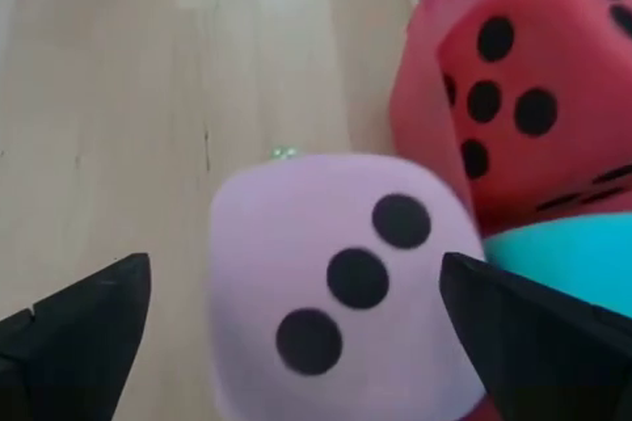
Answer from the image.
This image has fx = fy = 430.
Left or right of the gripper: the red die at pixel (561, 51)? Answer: Right.
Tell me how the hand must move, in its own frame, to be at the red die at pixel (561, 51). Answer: 8.8 centimeters right; 5.2 centimeters up; 5.1 centimeters forward.
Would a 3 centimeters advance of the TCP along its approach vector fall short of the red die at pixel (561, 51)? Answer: Yes.
